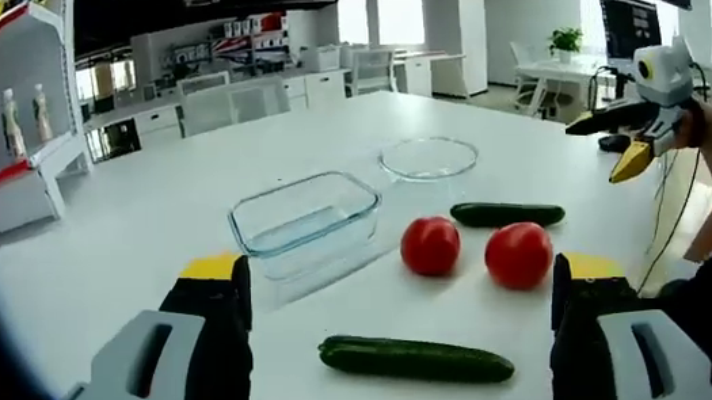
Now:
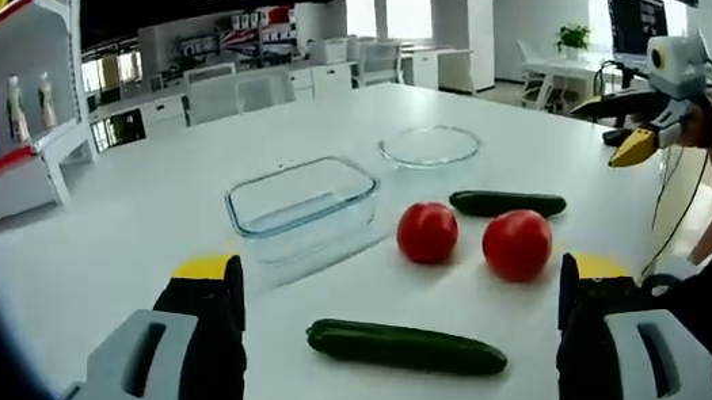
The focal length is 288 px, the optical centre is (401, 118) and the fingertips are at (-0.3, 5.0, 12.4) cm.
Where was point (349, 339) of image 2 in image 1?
[359, 354]
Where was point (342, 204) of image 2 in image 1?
[345, 220]
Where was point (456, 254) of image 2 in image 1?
[458, 266]
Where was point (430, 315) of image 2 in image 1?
[435, 327]
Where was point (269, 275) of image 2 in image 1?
[275, 292]
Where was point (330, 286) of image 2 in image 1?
[336, 302]
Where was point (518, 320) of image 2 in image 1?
[522, 329]
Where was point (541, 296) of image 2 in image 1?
[542, 304]
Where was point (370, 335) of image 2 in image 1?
[379, 350]
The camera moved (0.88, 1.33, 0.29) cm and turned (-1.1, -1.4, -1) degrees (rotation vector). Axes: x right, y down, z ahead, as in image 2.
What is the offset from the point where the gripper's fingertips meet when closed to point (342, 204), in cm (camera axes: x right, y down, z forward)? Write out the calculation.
Match in image 1: (345, 220)
Lens distortion: small
Without the rotation = (345, 220) rotated by (1.1, 1.4, 1) degrees = (351, 212)
Parallax in x = 351 − 342 = 9 px, too small to triangulate
Estimated depth ≈ 32.5 cm
Right of the camera ≈ -7.0 cm
Down from the camera ≈ 10.1 cm
Offset = (right, down, depth) − fingertips = (-7.0, 10.1, 32.5) − (-0.3, 5.0, 12.4) = (-6.7, 5.1, 20.1) cm
Between the fingers? no
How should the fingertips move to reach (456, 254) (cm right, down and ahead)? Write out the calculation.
Match in image 1: (458, 266)
Lens distortion: too large to triangulate
Estimated depth ≈ 30.6 cm
Right of the camera ≈ 6.4 cm
Down from the camera ≈ 15.9 cm
Offset = (right, down, depth) − fingertips = (6.4, 15.9, 30.6) − (-0.3, 5.0, 12.4) = (6.7, 10.9, 18.2) cm
Between the fingers? no
